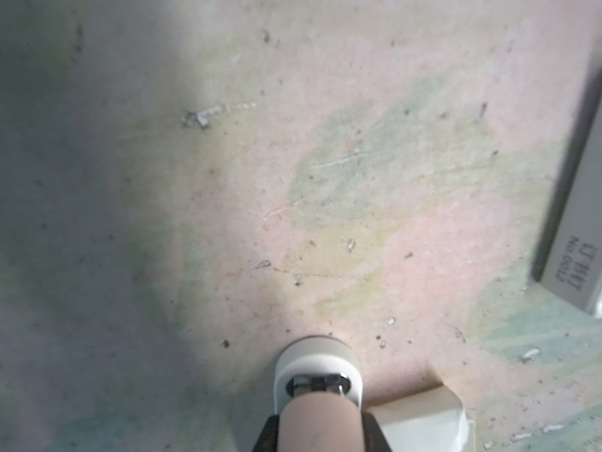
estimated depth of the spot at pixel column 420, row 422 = 91 millimetres
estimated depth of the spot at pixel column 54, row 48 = 68 millimetres
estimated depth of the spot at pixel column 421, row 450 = 92 millimetres
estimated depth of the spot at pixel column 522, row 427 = 110 millimetres
